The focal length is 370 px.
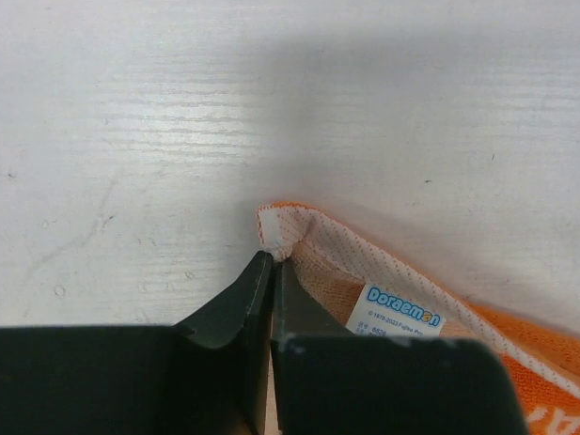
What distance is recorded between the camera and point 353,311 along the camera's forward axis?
152 mm

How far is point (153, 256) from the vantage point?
15.2cm

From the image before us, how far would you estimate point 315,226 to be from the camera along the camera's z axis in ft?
0.468

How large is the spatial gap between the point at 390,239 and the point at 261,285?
0.224ft

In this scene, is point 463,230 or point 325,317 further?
point 463,230

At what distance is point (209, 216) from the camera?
148mm

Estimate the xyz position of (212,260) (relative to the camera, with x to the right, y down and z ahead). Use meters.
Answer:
(-0.032, 0.018, 0.153)

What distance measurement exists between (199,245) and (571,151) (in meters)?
0.153

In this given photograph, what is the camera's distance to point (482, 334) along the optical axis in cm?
15.7

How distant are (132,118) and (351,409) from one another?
13.6 cm

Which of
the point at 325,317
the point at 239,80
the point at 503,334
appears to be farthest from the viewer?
the point at 503,334

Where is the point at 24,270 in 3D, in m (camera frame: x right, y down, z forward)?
(-0.111, 0.022, 0.152)

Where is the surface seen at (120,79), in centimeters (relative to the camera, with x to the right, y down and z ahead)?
(-6.2, -5.1, 13.4)

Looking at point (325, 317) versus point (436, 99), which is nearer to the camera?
point (325, 317)

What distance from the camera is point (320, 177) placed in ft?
0.477

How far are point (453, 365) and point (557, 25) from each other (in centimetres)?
15.6

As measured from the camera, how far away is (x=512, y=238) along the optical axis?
0.155m

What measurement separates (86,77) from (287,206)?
0.087 metres

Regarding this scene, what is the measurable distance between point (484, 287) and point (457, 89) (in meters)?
0.085

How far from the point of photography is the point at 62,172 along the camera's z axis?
5.58 inches

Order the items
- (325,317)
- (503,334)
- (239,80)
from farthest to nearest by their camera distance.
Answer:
(503,334)
(239,80)
(325,317)

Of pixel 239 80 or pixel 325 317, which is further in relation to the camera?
pixel 239 80

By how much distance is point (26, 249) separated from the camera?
149 millimetres
